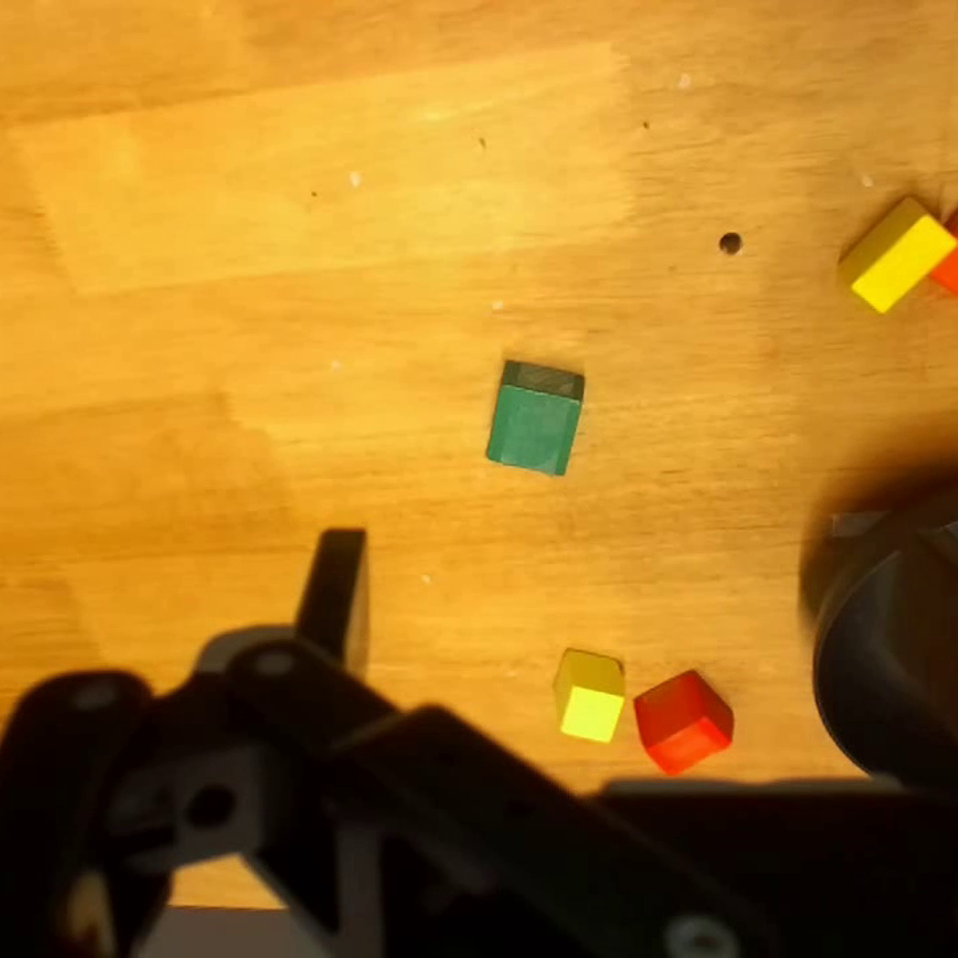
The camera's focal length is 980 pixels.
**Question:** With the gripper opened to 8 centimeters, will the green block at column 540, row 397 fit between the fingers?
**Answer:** Yes.

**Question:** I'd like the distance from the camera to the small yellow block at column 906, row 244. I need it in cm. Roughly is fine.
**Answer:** Roughly 37 centimeters.

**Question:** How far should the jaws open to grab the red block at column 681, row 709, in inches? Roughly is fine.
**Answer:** Maybe 2 inches.

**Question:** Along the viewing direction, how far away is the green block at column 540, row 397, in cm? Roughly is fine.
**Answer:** About 43 centimeters from the camera.

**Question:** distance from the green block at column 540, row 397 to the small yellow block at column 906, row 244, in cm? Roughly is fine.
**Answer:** I get 15 centimeters.

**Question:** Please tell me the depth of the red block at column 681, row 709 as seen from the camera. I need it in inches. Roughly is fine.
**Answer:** 20 inches.

